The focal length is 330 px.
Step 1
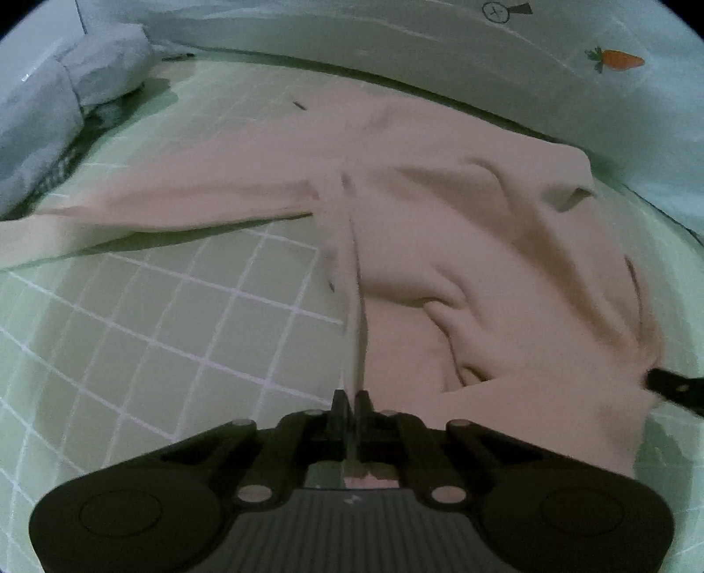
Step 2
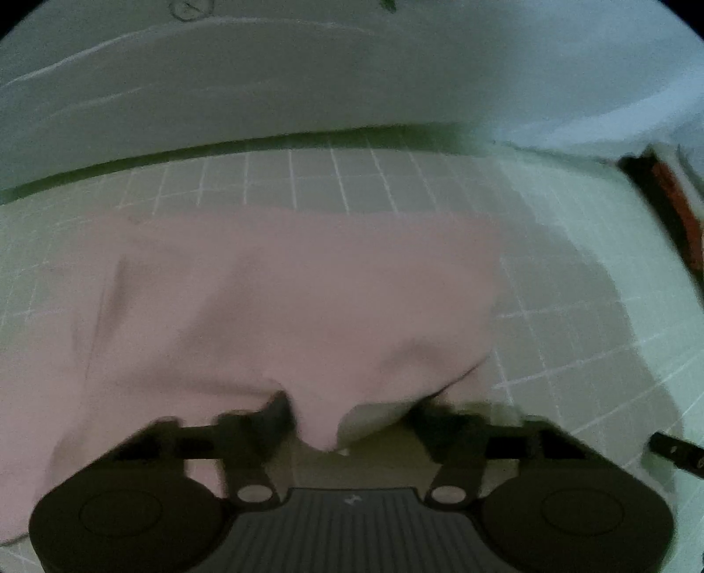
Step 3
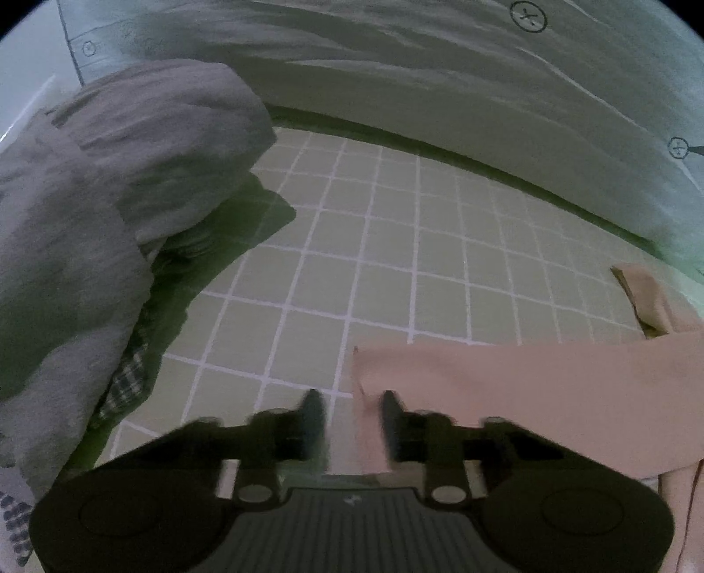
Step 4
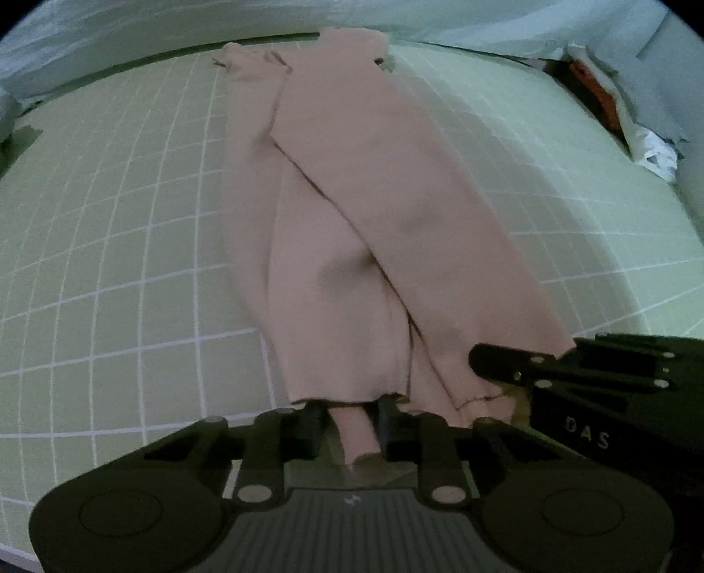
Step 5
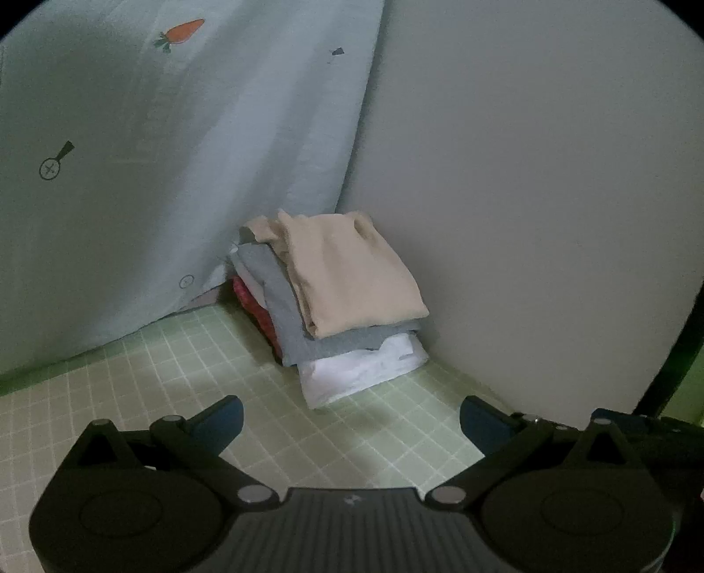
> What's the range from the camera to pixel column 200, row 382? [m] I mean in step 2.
Approximately 0.154m.
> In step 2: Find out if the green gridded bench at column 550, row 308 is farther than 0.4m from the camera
no
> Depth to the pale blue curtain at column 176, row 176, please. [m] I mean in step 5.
I'd estimate 0.370m.
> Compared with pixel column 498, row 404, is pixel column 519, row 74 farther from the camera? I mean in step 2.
yes
